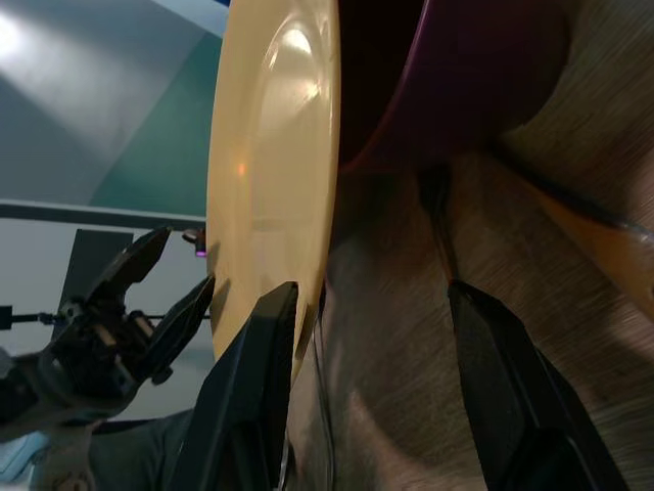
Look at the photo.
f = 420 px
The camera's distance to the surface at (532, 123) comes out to 15 centimetres.
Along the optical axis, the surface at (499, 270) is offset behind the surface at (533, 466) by 9 centimetres.
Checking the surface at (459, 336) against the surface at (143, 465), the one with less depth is the surface at (459, 336).
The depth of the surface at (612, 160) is 12 centimetres.
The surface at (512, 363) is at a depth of 7 centimetres.
